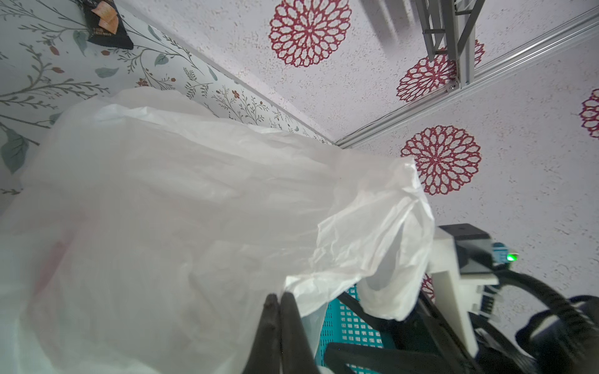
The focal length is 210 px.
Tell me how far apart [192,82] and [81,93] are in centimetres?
15.3

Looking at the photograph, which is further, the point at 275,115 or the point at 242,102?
the point at 275,115

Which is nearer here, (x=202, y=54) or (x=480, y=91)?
(x=202, y=54)

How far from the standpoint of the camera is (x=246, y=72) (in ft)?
1.613

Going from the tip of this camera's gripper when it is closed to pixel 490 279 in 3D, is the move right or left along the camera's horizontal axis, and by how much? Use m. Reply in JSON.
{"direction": "right", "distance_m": 0.146}

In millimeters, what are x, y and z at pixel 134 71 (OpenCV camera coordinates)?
(-209, -150, 290)

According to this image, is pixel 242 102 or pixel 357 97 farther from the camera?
pixel 357 97

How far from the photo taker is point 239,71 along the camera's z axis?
0.485 meters

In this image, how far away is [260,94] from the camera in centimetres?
51.3

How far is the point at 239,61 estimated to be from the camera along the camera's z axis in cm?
46.6

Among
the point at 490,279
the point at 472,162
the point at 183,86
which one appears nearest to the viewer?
the point at 490,279

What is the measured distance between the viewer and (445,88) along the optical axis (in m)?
0.636

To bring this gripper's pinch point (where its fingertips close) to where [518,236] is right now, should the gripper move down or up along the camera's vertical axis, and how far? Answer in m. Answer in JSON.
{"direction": "down", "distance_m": 0.071}

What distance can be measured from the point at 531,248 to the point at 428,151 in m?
0.333

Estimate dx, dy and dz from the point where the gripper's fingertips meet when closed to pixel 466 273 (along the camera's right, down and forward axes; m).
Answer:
(0.138, 0.012, 0.063)

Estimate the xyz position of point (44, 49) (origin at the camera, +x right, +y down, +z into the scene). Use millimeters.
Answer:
(-265, -141, 228)

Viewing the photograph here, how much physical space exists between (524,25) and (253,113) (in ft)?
2.198

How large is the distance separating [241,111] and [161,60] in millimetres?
151

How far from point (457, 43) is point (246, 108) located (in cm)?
40.4

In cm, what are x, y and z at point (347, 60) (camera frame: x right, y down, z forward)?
(15.1, -28.6, 50.8)

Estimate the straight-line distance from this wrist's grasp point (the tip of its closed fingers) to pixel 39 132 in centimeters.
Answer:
28.2

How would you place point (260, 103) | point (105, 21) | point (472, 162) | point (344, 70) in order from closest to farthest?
point (105, 21), point (260, 103), point (344, 70), point (472, 162)

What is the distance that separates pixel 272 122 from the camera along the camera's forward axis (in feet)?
1.667

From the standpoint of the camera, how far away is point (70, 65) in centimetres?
24.1

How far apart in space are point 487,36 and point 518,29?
0.226 ft

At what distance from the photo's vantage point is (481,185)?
0.586 m

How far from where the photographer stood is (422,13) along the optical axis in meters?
0.328
